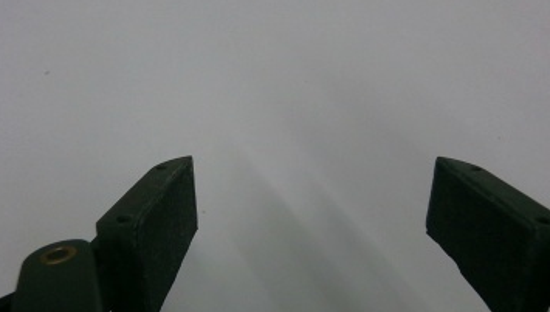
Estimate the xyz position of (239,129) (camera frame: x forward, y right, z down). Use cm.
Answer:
(15.1, -1.6, -1.2)

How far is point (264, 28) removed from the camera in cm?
18.0

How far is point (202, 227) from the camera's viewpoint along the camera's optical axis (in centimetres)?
12.9

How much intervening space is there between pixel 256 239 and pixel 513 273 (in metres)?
0.084

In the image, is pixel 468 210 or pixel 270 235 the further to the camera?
pixel 270 235

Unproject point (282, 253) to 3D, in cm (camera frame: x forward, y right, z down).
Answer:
(12.8, 0.3, 3.7)

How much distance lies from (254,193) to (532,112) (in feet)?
0.509

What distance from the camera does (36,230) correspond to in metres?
0.122

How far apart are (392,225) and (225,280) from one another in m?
0.070

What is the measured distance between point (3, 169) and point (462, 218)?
158 millimetres

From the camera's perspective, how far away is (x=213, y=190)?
137 millimetres

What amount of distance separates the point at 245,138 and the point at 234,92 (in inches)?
1.00

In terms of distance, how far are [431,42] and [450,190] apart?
0.136 metres

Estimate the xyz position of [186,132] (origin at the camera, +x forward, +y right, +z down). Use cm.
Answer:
(14.7, -3.8, -1.0)

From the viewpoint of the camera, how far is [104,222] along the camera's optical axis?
2.57 inches

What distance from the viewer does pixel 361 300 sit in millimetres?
124

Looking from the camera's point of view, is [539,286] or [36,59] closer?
[539,286]

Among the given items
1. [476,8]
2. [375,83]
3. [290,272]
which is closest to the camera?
[290,272]

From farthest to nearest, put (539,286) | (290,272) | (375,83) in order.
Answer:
(375,83), (290,272), (539,286)

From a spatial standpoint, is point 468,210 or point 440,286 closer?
point 468,210

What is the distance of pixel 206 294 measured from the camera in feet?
0.391

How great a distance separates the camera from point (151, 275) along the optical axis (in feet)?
0.229

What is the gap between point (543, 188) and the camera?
15.5cm
